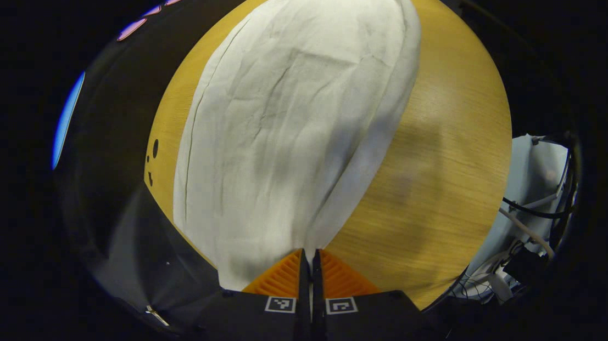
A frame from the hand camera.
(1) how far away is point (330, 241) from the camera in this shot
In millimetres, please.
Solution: 138
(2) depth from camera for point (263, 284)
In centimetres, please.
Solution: 8.7
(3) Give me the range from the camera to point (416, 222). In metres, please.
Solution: 0.108
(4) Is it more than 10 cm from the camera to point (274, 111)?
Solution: yes
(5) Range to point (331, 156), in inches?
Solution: 5.4
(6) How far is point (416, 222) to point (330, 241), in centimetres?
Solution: 7.3
